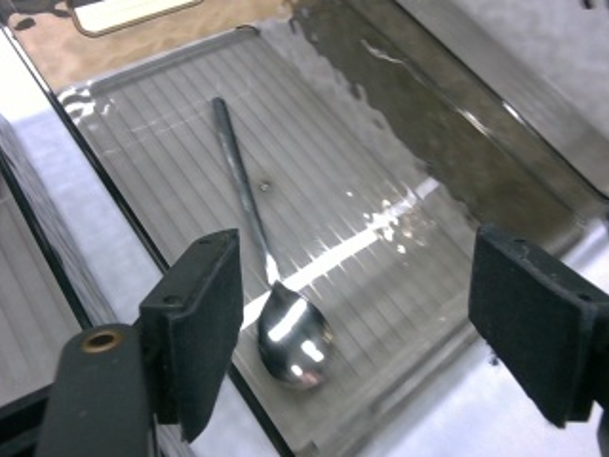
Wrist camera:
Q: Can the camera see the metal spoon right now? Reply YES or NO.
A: YES.
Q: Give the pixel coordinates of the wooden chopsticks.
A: I can't see the wooden chopsticks here.
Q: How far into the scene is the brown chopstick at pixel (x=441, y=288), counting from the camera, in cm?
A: This image doesn't seem to have a brown chopstick in it.
